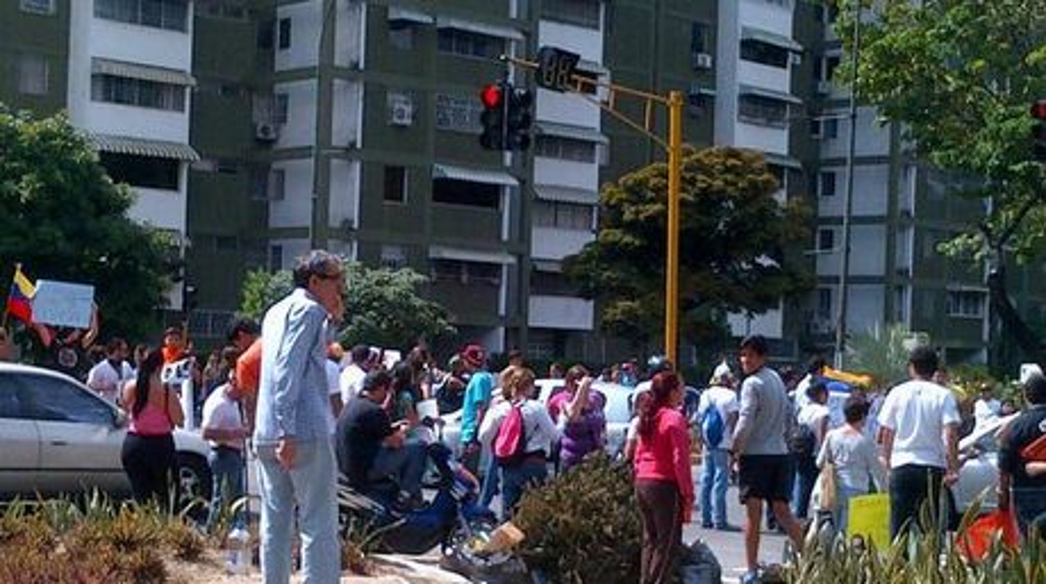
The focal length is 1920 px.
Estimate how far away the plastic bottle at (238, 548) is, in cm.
1246.1
